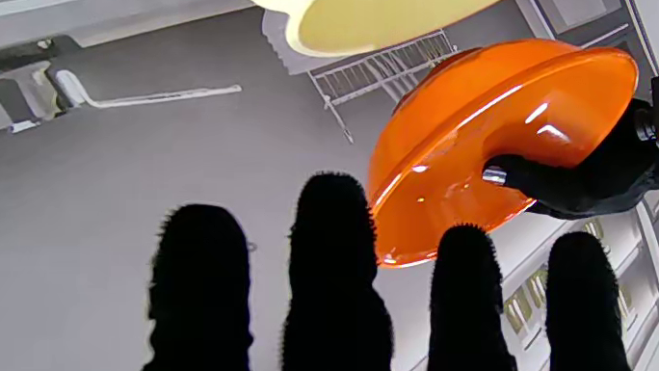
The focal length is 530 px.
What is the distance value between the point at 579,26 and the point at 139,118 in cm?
74.4

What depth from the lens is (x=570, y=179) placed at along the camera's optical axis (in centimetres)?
31.8

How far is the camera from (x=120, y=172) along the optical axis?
1.446ft

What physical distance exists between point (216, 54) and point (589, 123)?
33.0 centimetres

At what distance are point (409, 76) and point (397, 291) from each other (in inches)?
9.33

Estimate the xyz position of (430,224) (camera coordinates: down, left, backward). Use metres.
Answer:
(0.025, -0.067, -0.337)

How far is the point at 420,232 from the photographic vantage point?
33.3cm

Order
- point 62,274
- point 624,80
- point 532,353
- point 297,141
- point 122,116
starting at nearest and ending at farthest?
point 624,80 → point 62,274 → point 122,116 → point 297,141 → point 532,353

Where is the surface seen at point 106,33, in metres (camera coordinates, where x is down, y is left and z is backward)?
(-0.119, 0.171, -0.465)

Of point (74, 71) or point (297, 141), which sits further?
point (297, 141)

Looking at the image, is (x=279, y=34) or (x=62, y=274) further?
(x=279, y=34)

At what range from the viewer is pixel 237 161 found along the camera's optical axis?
0.48 m

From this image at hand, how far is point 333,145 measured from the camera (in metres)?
0.52

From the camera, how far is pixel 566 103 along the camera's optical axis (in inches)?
11.09

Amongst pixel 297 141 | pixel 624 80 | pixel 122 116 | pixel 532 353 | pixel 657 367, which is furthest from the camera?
pixel 657 367

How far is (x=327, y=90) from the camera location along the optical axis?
1.741 ft

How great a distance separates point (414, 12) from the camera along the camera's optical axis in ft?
0.76

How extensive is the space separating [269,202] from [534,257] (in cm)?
35.4

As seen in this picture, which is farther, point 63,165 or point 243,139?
point 243,139

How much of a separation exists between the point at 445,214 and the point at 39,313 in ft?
0.94

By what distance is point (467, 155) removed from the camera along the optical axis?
1.059 ft

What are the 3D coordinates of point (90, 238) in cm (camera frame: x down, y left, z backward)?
(4.0, 17.0, -42.1)

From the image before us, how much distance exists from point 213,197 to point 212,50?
0.13 meters
